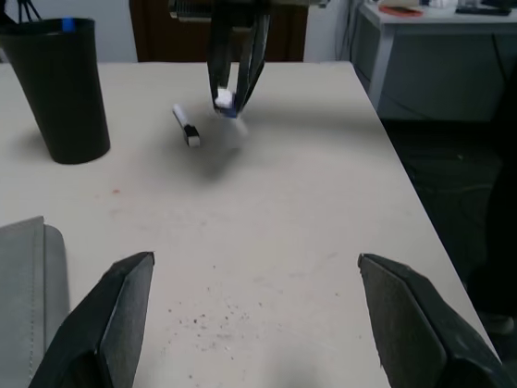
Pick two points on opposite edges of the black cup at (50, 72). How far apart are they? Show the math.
Actual size: about 13.2 cm
Edges: (44, 20), (62, 163)
Size in pixels = sqrt((62 - 44)^2 + (163 - 20)^2) = 144 px
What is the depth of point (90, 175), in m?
0.328
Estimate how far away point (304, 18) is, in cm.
172.0
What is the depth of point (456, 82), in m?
1.860
